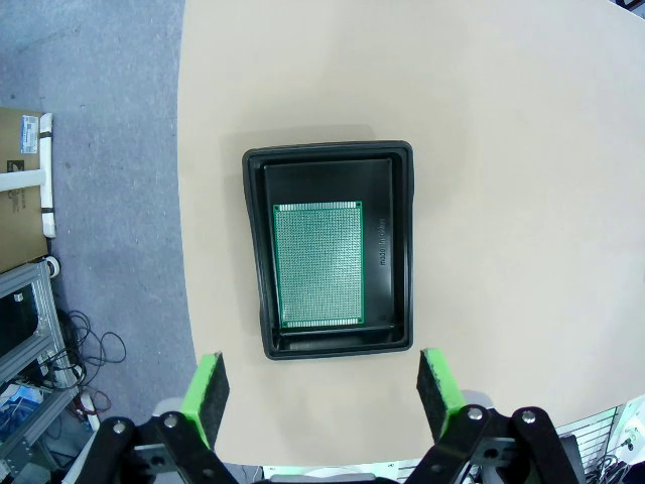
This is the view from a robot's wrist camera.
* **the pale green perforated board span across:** 7.7 centimeters.
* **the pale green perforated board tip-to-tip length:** 11.7 centimeters.
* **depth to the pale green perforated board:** 32.5 centimeters.
